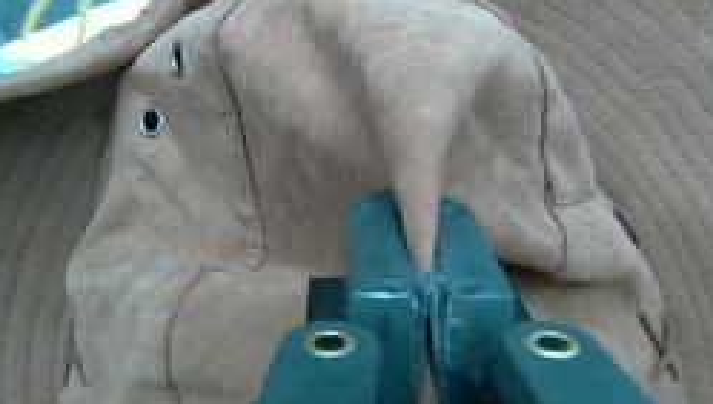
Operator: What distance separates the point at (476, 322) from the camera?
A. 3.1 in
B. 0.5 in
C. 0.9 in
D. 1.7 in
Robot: A.
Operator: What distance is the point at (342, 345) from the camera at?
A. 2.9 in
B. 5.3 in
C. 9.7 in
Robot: A.
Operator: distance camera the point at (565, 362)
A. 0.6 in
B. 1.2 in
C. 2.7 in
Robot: C.
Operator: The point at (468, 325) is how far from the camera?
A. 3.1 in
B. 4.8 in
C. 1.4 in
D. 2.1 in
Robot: A.
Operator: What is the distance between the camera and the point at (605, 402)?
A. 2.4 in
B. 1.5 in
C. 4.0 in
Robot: A.
